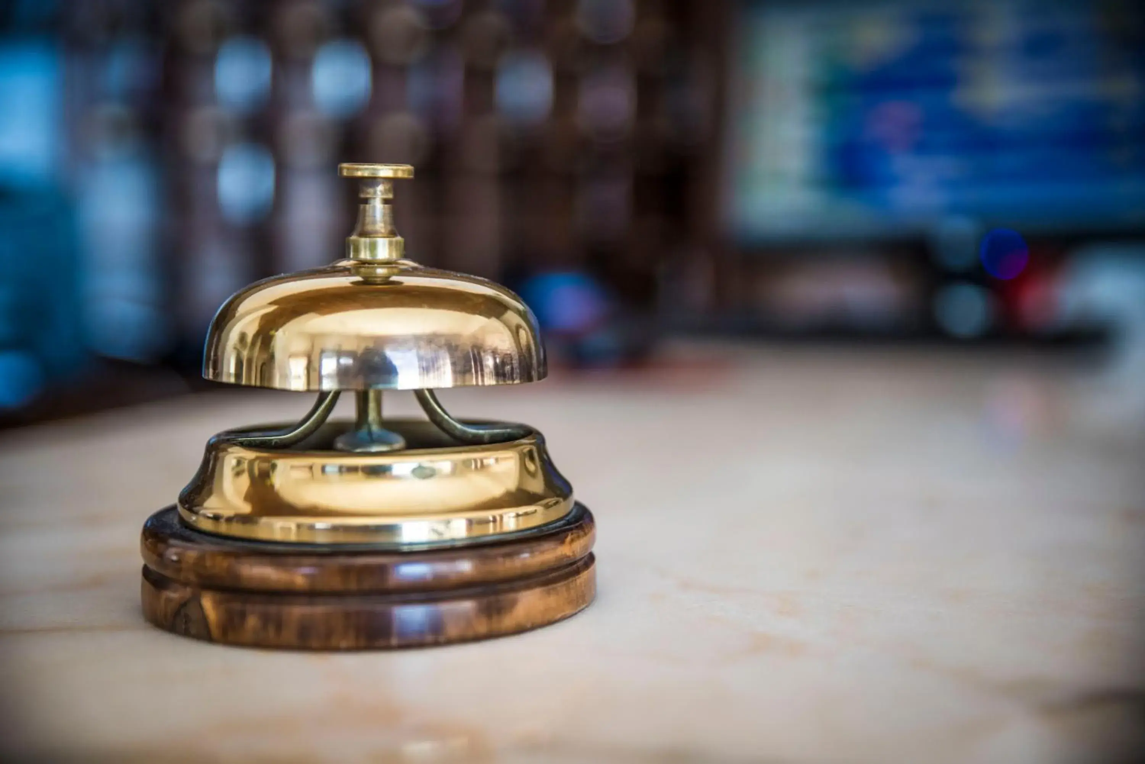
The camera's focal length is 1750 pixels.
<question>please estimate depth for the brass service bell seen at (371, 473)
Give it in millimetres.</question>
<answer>357 millimetres</answer>
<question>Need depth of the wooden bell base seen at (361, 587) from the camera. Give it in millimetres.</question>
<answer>346 millimetres</answer>
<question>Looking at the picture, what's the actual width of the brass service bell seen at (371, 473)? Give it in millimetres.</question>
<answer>101 millimetres</answer>
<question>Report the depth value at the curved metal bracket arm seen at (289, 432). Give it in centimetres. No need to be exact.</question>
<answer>39 centimetres</answer>
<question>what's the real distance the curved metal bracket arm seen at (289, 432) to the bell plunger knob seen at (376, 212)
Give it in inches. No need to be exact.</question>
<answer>2 inches</answer>
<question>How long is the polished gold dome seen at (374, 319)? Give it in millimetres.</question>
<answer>67 millimetres</answer>
